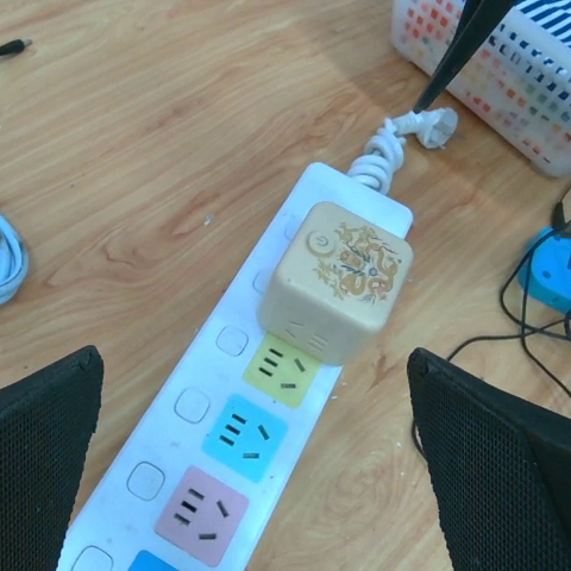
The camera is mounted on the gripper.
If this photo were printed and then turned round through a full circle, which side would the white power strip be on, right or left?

left

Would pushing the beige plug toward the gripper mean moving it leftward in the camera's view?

yes

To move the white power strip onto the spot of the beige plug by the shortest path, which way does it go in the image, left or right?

right

